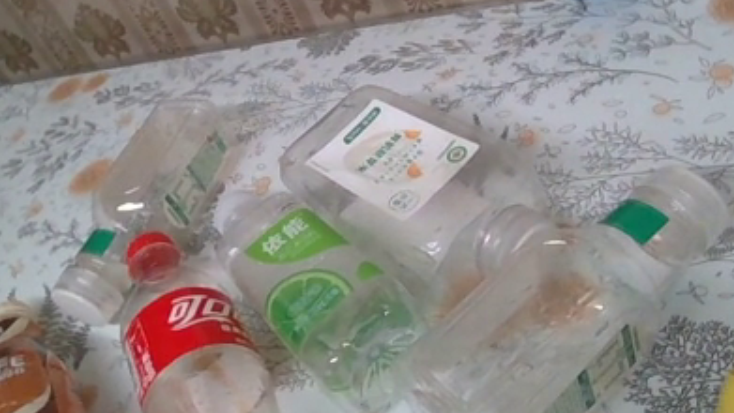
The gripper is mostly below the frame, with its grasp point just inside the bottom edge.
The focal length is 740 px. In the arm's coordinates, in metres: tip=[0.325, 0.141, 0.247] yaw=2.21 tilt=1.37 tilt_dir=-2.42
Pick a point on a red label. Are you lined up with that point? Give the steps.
Red label: pixel (190, 318)
Spot straight below the gripper: below the image
Error right in the image ≈ -0.149 m
Error up in the image ≈ 0.178 m
Image right, in the arm's axes = (cos(yaw), sin(yaw)) = (cos(2.21), sin(2.21)) = (-0.597, 0.803)
Image up, in the arm's axes = (-sin(yaw), cos(yaw)) = (-0.803, -0.597)
Move = error right × image right + error up × image up = -0.149 × (-0.597, 0.803) + 0.178 × (-0.803, -0.597) = (-0.054, -0.226) m
Target = tip + move = (0.325, 0.141) + (-0.054, -0.226) = (0.271, -0.085) m
Length of the move = √((-0.054)² + (-0.226)²) = 0.232 m
Lined up (within 0.02 m)? 0.232 ≥ 0.02, so no
